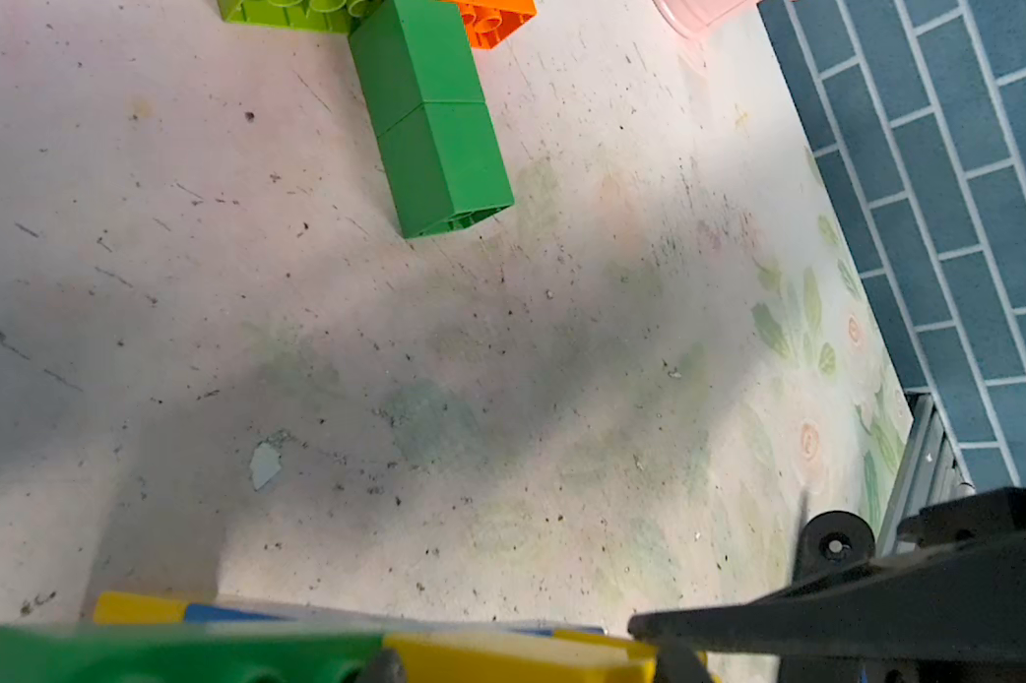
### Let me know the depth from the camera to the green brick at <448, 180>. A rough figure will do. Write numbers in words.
twenty-four centimetres

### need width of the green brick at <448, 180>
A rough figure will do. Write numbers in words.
four centimetres

